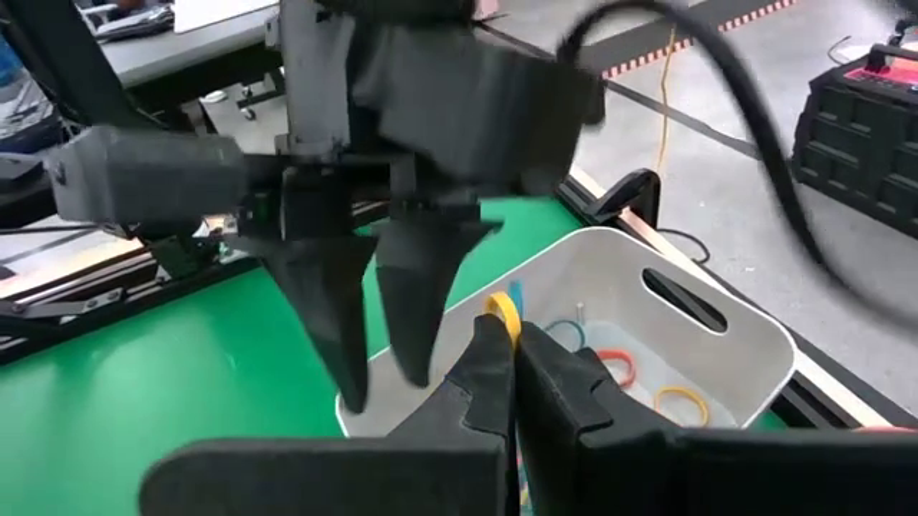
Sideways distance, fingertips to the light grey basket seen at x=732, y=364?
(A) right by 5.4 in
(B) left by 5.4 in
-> A
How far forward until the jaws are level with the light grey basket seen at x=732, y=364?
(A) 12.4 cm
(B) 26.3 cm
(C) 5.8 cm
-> A
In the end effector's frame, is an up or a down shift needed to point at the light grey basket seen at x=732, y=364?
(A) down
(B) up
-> A
